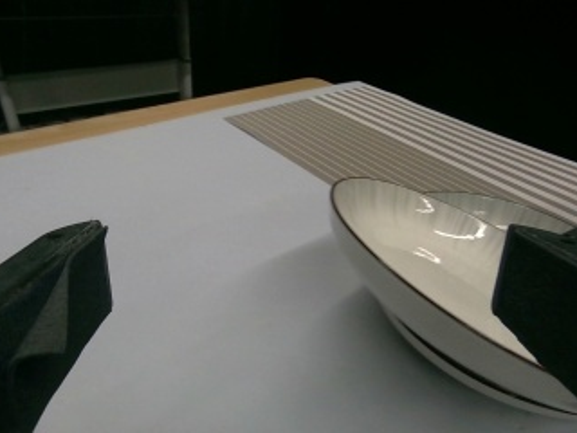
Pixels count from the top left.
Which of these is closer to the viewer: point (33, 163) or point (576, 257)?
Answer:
Point (576, 257).
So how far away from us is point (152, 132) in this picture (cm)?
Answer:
Approximately 44.4 cm.
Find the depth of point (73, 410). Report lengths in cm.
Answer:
Approximately 18.5 cm.
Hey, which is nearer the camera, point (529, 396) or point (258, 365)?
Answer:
Point (529, 396).
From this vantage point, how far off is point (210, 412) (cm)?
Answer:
Approximately 19.5 cm.
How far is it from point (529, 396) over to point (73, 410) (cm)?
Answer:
Approximately 20.8 cm.
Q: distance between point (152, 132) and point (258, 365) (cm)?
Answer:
Approximately 32.1 cm.
